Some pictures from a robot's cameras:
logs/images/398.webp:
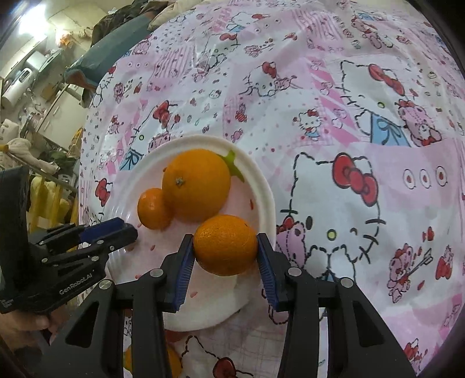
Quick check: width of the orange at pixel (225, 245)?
3.9cm
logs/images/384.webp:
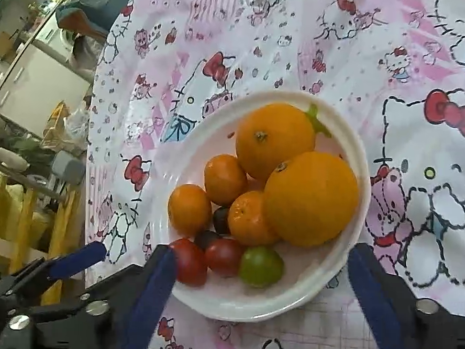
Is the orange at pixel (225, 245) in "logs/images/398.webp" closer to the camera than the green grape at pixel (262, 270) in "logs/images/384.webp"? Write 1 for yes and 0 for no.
1
